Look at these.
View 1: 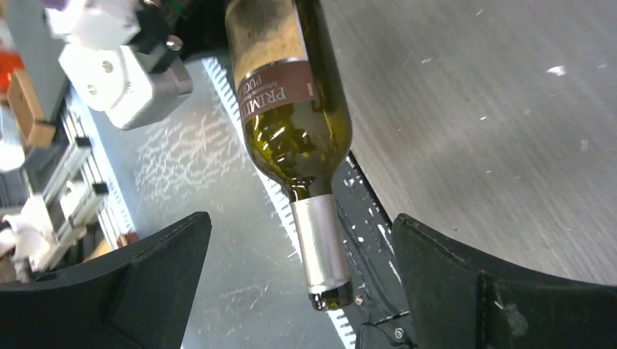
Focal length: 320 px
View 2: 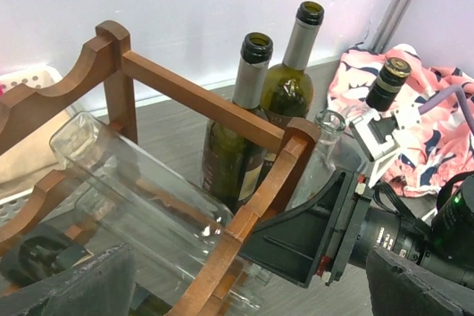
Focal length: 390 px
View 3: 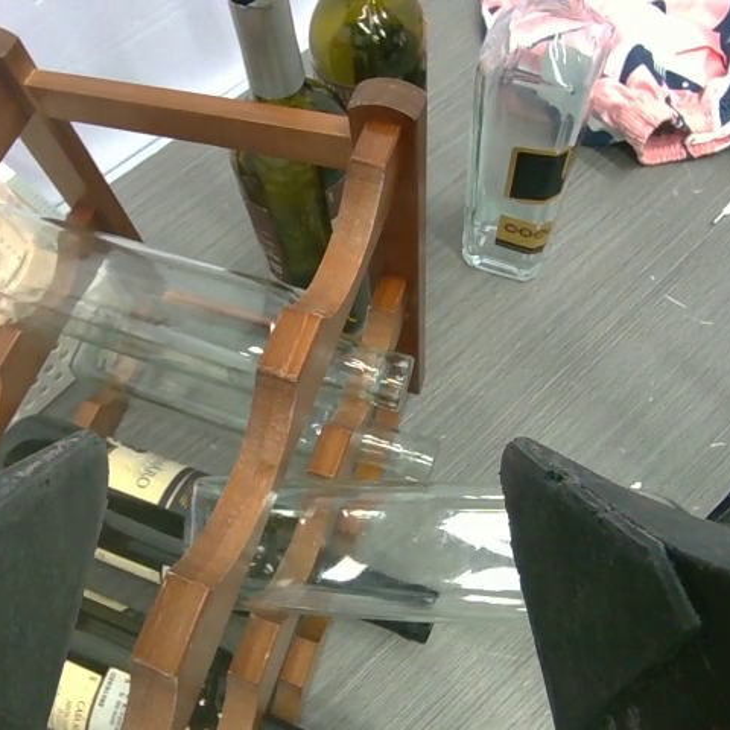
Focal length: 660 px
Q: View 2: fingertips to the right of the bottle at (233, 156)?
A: Yes.
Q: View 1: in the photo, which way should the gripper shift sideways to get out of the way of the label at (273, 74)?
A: Right.
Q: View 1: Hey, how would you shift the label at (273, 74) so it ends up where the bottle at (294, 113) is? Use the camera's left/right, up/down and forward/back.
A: 1.2 cm to the right, 2.3 cm down and 0.2 cm back.
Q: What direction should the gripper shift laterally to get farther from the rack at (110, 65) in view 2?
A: Right.
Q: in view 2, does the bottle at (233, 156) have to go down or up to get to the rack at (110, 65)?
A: Up.
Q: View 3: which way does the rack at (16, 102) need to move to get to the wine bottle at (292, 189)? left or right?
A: Right.
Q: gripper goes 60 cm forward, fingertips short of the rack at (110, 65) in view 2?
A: No.
